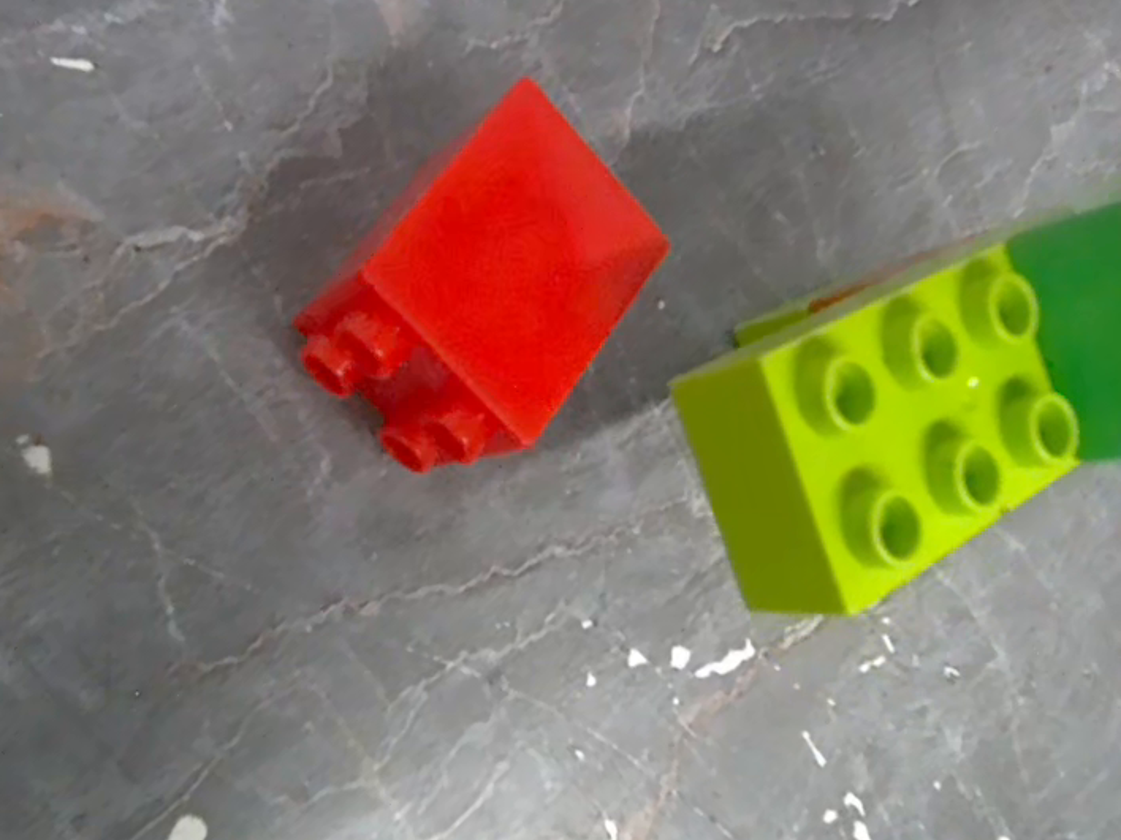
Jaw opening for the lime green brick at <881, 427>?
Approx. 3.2 centimetres.
